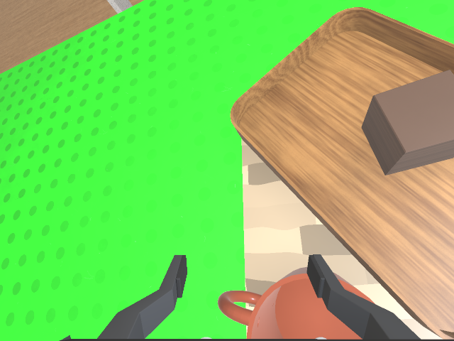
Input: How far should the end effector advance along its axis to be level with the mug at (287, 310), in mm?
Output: 64
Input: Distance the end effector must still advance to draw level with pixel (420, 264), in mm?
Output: 63
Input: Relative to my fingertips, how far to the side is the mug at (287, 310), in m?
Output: right by 0.048
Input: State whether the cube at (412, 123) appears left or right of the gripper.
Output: right
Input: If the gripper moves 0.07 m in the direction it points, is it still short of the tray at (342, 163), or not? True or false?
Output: true
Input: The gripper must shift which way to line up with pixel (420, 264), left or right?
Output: right
